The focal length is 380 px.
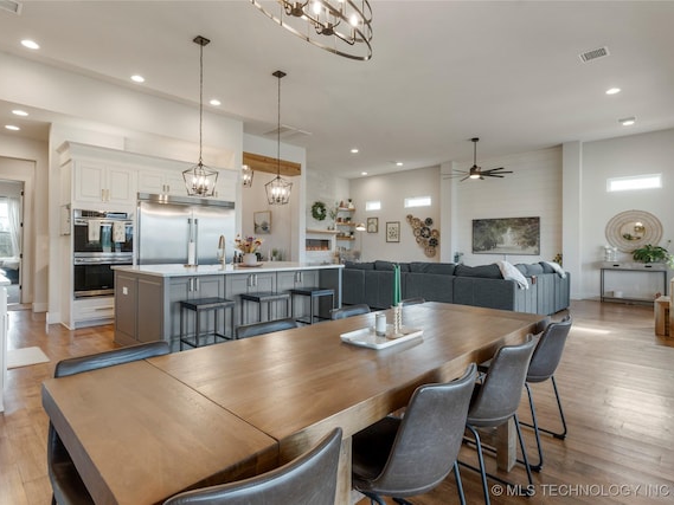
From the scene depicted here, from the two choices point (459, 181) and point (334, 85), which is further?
point (459, 181)

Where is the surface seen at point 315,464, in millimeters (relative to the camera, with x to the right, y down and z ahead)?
(-45, 439, 775)

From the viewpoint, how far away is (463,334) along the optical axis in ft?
6.63

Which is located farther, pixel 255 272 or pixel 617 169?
pixel 617 169

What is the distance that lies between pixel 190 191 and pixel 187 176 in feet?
2.62

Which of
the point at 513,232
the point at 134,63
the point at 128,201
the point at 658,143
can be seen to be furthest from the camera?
the point at 513,232

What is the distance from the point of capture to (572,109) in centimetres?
612

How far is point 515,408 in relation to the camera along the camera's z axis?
174cm

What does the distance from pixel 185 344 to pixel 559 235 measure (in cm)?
822

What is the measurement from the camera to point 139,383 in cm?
127

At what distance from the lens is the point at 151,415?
103 centimetres

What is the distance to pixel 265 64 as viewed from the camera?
455 centimetres

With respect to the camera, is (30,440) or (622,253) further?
(622,253)

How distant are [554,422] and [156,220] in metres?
5.53

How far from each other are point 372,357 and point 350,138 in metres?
6.83

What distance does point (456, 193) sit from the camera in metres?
10.1

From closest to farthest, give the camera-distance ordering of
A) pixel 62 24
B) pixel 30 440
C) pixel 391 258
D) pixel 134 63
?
pixel 30 440 → pixel 62 24 → pixel 134 63 → pixel 391 258

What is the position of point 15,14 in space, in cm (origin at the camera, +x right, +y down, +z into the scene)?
(-312, -231, 358)

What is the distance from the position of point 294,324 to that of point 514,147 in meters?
8.08

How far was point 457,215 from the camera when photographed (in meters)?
10.1

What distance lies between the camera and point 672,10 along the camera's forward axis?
3538 mm

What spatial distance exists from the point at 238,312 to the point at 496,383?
3309 mm

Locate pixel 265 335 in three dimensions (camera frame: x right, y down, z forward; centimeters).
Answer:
(-38, 44, 198)
